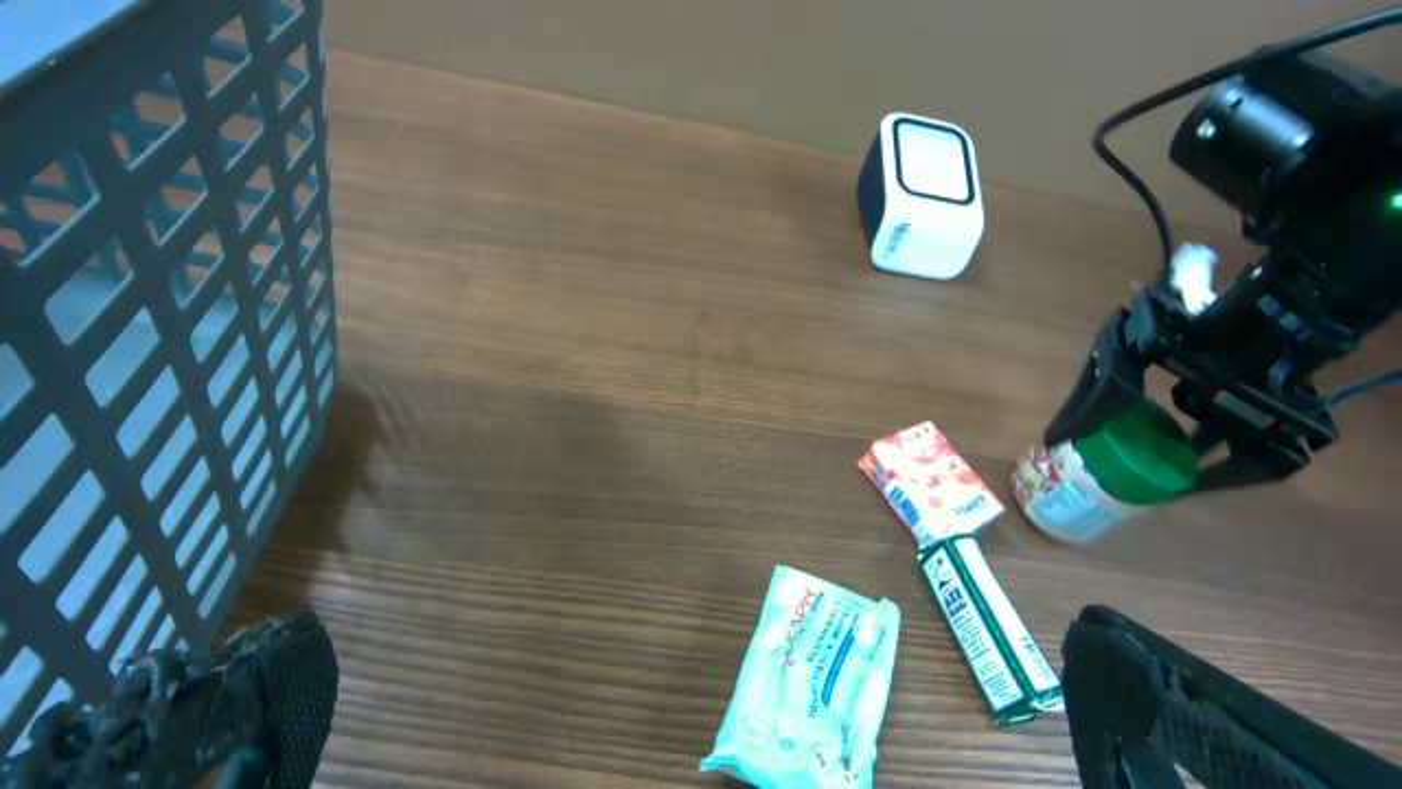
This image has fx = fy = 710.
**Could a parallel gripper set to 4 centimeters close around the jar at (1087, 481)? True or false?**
false

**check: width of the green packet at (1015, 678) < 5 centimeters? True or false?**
true

